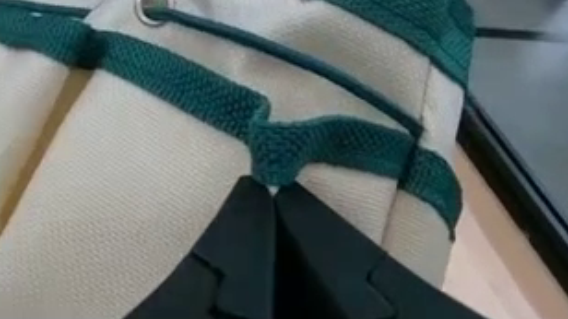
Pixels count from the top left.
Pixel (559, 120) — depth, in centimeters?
Approximately 238.9 cm.
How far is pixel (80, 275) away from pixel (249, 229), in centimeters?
Approximately 4.8 cm.
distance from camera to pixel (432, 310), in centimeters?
Approximately 6.4 cm.
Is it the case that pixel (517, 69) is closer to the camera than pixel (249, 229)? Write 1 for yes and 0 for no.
0
